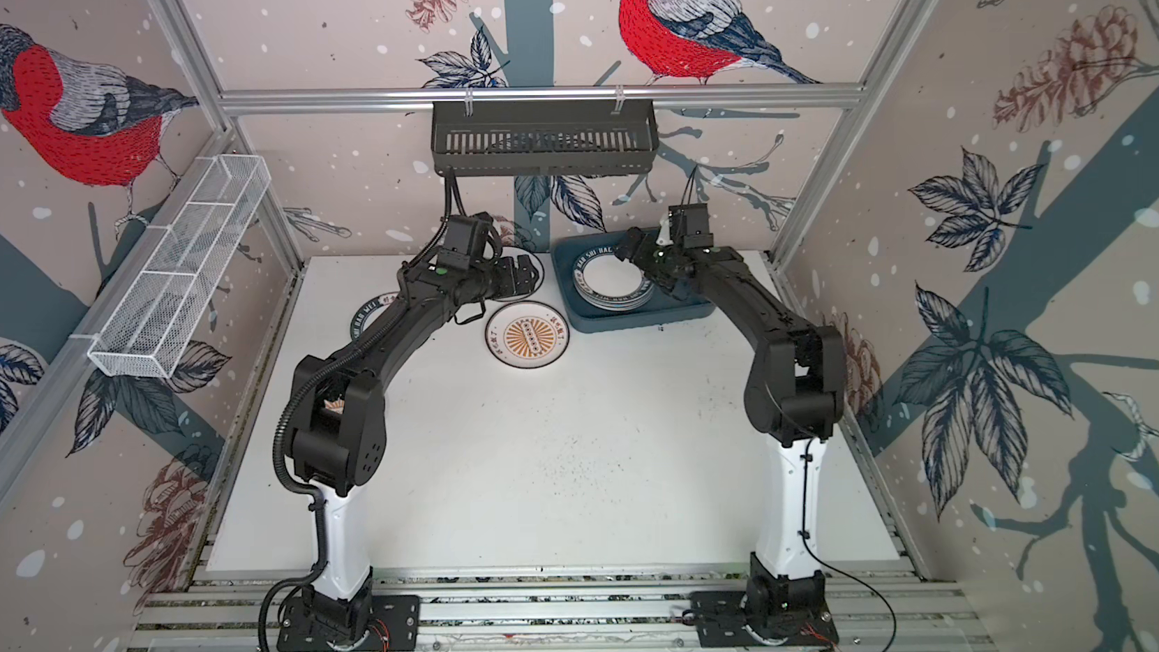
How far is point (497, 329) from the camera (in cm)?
108.5
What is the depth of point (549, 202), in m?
1.167
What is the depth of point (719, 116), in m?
1.003
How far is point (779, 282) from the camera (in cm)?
123.1
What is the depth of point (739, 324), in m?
0.675
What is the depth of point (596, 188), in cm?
113.4
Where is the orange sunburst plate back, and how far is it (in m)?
(521, 334), 1.079 m
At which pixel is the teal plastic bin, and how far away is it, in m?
(662, 308), 1.079 m
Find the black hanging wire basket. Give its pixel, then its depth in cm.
(621, 137), 95.1 cm
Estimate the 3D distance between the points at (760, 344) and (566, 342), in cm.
49.5
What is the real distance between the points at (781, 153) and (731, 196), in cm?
13.2
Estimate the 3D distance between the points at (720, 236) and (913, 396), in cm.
50.8
